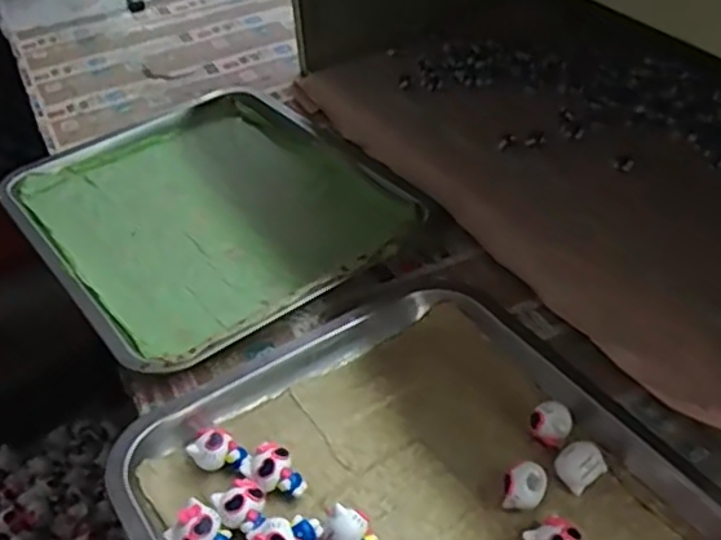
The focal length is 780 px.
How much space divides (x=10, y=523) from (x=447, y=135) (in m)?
0.50

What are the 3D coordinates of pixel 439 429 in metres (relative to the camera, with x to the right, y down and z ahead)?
(0.046, 0.092, 0.448)

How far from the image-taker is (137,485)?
16.38 inches

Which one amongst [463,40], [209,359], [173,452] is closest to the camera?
[173,452]

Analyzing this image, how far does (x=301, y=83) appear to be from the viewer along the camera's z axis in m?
0.80

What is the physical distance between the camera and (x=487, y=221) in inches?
22.69

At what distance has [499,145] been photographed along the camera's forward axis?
0.66m

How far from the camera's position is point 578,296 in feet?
1.71

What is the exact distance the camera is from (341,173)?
0.64m

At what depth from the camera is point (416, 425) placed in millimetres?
452

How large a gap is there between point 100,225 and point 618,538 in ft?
1.47

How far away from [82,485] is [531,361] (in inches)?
17.01

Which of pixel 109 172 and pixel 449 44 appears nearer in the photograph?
pixel 109 172

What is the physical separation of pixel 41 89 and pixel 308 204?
42.9 cm

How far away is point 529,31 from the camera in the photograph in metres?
0.76

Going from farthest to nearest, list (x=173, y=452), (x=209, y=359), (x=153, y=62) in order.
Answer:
(x=153, y=62), (x=209, y=359), (x=173, y=452)

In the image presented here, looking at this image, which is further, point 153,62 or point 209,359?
point 153,62

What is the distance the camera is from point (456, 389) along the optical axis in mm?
463

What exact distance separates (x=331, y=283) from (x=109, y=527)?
31.1 centimetres

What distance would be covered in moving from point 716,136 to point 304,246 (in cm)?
34.8

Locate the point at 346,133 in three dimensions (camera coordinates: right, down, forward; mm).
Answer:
(-12, -123, 702)

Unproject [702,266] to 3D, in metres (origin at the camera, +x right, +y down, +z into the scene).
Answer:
(0.226, -0.002, 0.518)
